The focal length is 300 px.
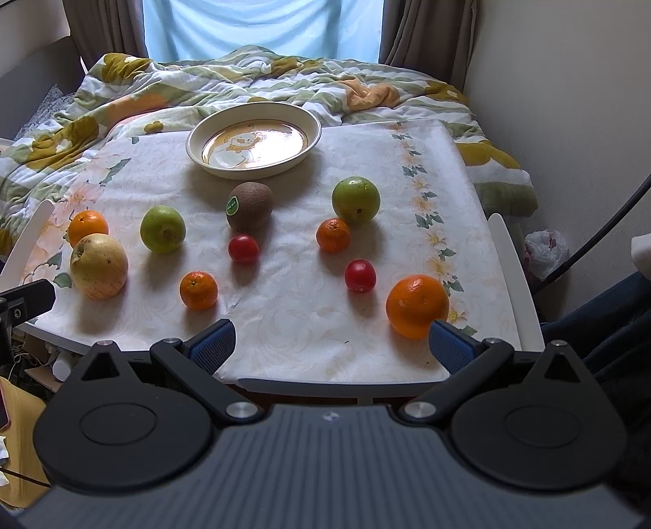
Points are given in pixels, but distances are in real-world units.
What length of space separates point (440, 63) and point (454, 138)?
0.731m

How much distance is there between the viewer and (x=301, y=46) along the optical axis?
1325mm

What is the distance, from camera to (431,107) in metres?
0.919

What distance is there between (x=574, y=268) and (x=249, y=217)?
808 millimetres

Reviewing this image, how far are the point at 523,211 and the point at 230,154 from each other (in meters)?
0.608

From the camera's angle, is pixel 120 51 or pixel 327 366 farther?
pixel 120 51

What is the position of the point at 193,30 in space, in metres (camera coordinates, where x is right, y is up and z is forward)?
(-0.731, 1.180, 1.188)

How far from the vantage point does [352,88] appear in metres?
0.906

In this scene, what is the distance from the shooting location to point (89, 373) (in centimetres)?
6.1

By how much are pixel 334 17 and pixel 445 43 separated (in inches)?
22.41

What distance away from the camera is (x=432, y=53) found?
3.940 feet

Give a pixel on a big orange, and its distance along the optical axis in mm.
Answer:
(416, 305), 238 mm

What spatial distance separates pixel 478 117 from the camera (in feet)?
3.703

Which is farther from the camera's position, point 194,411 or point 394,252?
point 394,252

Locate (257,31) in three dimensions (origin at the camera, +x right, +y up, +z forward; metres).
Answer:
(-0.371, 1.135, 1.243)

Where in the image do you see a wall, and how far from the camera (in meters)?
(570, 101), 0.568 meters

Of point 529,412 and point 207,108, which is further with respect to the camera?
point 207,108

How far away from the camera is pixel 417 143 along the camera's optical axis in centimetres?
46.2

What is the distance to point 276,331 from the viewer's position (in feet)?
0.851

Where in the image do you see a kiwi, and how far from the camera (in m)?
(249, 205), 0.303 m
